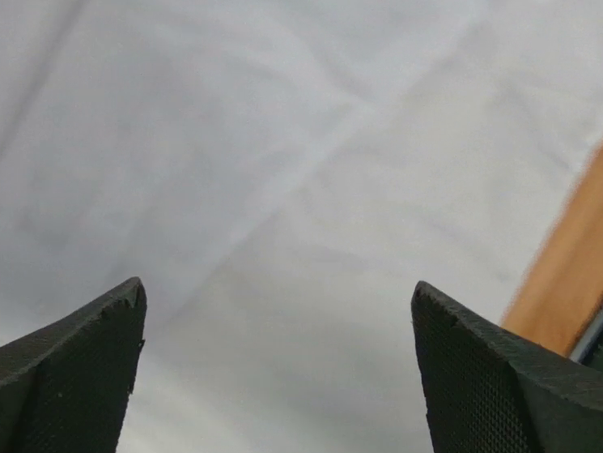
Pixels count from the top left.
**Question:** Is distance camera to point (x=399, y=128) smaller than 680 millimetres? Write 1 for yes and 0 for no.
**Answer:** 1

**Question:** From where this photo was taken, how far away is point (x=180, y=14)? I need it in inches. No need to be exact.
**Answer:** 10 inches.

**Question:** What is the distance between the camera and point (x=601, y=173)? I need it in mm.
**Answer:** 377 millimetres.

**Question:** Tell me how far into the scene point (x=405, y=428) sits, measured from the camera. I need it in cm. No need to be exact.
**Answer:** 36 centimetres.

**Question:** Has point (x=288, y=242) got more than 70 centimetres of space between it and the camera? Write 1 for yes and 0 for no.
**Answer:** 0

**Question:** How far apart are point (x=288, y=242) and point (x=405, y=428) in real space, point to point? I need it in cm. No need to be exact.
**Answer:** 16 centimetres.

